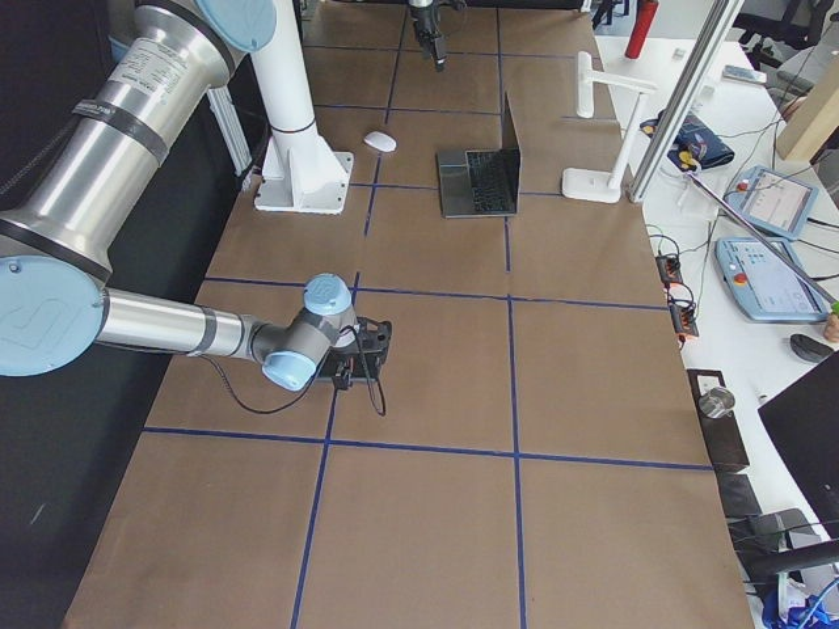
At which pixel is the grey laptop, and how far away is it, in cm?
(487, 181), 149.3 cm
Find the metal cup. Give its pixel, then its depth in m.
(719, 401), 1.092 m
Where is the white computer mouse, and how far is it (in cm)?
(383, 142), 156.8 cm
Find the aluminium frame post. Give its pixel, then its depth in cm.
(719, 21), 102.0 cm
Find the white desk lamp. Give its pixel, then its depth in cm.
(577, 185), 145.3 cm
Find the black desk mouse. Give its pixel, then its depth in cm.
(805, 347), 124.9 cm
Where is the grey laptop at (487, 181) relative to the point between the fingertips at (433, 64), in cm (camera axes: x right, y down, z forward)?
16.9, 30.9, 10.2
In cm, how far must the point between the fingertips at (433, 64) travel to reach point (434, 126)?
27.4
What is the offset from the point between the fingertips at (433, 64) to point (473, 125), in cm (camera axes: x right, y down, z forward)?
14.8, 7.1, 27.1
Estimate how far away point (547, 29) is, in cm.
205.9
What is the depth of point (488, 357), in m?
1.145
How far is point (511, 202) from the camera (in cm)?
142.9
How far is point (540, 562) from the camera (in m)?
0.893
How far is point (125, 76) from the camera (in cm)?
52.1
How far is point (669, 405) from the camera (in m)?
1.072
